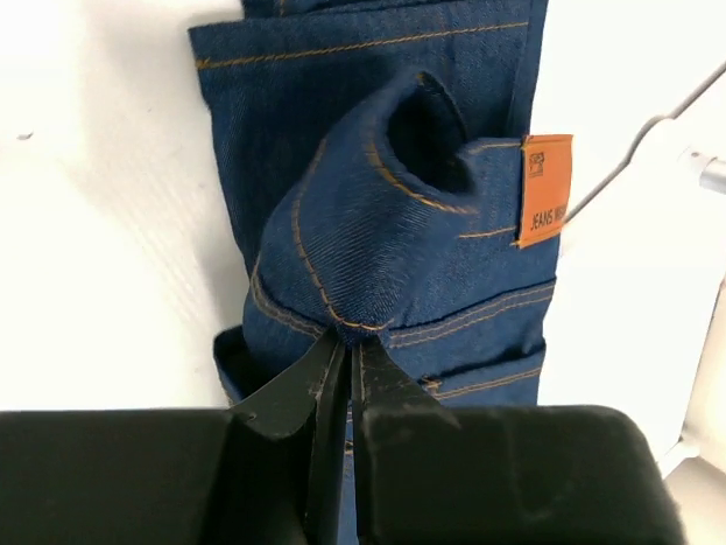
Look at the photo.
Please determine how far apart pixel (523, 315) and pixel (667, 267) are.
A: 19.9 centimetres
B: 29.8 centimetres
B
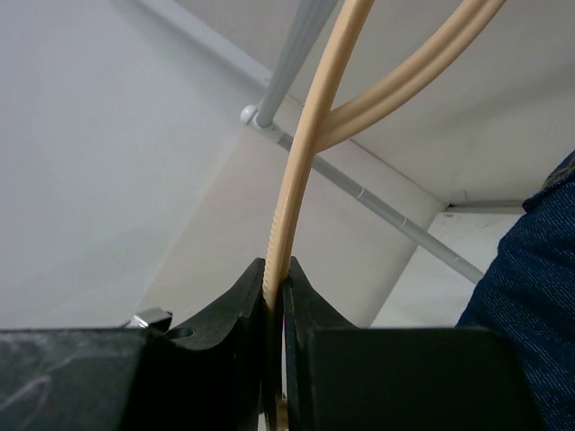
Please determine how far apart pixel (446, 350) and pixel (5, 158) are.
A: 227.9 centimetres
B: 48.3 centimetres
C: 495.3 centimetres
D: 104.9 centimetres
D
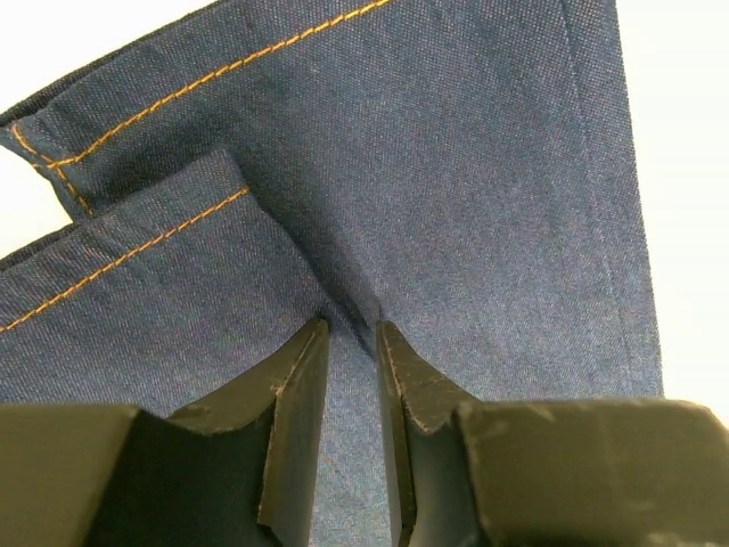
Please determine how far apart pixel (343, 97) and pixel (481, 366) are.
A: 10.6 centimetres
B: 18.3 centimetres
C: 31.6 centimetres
A
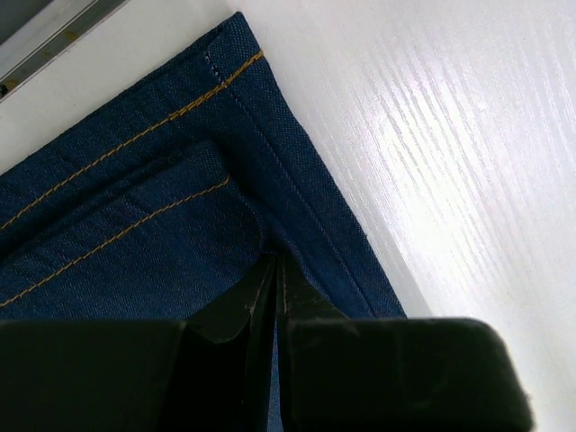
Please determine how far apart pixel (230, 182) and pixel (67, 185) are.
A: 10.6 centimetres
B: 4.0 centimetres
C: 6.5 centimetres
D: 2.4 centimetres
C
